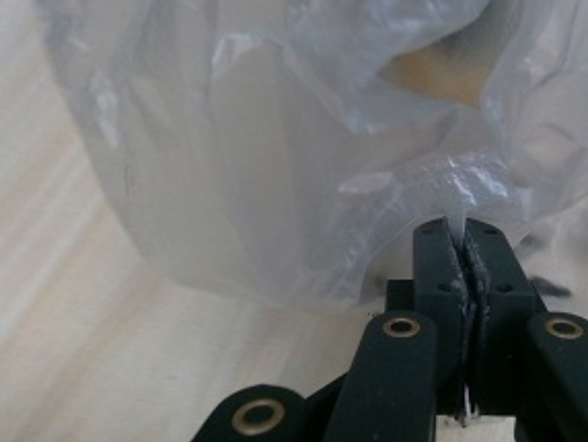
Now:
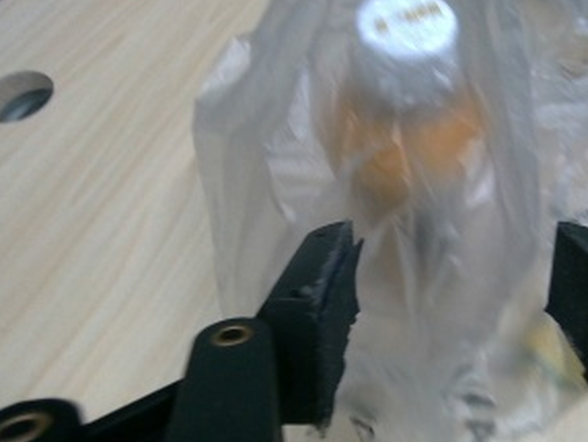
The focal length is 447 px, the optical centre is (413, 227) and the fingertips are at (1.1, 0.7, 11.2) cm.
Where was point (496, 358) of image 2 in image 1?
[577, 233]
